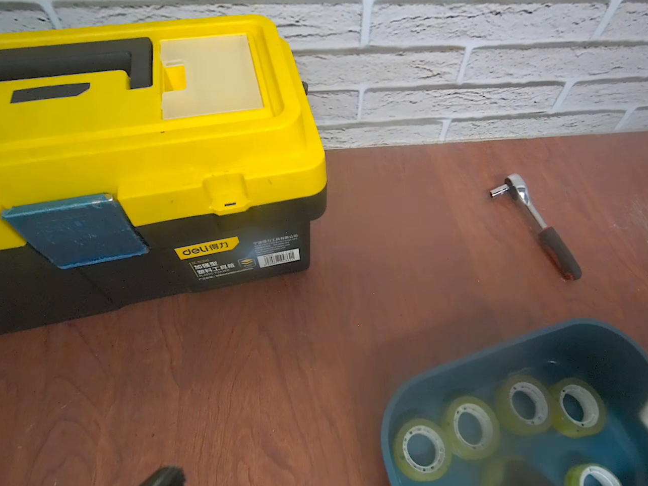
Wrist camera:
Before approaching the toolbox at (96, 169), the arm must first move 16.0cm left and 5.0cm up.
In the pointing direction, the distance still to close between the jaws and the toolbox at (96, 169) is 16.2cm.
